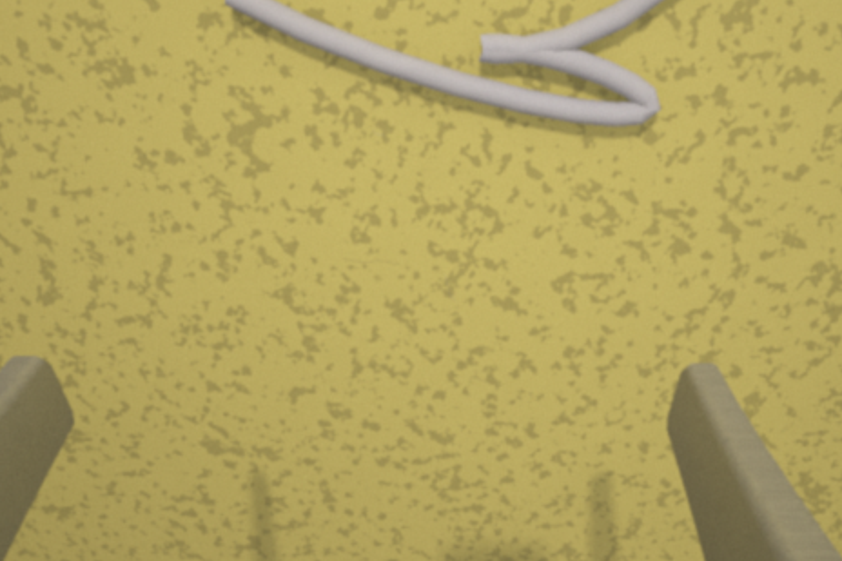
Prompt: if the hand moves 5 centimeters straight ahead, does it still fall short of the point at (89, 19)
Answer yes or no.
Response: Yes

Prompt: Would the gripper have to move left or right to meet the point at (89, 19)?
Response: Left

